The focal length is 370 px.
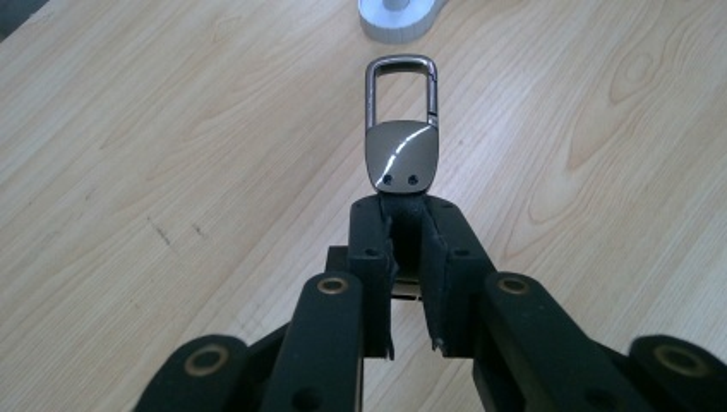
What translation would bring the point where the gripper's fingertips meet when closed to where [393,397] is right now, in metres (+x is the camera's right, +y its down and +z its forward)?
(0.007, 0.099, 0.094)

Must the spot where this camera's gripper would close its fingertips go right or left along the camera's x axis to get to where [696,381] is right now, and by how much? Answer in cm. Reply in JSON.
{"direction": "right", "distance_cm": 3.8}

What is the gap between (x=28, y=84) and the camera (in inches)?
12.88

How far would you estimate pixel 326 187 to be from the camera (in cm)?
25.3

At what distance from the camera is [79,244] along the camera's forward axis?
10.62 inches

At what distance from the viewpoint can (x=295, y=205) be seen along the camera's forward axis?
0.829 feet

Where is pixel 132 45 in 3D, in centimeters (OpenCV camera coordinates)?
(-20.2, -14.1, 32.3)

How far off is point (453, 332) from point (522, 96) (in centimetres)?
21.7

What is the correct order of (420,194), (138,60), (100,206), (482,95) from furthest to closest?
1. (138,60)
2. (100,206)
3. (482,95)
4. (420,194)

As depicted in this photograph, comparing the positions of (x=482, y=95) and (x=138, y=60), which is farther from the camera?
(x=138, y=60)

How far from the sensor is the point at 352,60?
0.282m

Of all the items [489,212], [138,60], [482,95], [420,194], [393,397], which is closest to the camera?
[420,194]

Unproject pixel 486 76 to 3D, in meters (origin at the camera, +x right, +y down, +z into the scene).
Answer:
(0.086, -0.091, 0.260)

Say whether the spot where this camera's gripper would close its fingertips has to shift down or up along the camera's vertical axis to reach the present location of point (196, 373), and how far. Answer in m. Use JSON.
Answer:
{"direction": "down", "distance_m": 0.018}

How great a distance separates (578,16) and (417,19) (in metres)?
0.115

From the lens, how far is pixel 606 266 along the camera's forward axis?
211mm

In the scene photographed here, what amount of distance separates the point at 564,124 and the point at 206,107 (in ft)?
0.851

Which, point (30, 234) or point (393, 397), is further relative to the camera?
point (30, 234)

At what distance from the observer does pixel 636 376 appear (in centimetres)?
5.7

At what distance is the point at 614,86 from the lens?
24.4cm

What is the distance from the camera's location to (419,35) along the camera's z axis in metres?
0.278

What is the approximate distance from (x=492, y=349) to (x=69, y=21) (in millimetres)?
451

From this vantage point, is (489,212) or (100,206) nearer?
(489,212)

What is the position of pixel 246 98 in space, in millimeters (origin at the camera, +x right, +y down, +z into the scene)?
(-91, -83, 286)

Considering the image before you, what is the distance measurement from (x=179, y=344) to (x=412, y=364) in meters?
0.147

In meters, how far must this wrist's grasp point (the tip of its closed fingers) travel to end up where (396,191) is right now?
0.014

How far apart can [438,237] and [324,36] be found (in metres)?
0.254
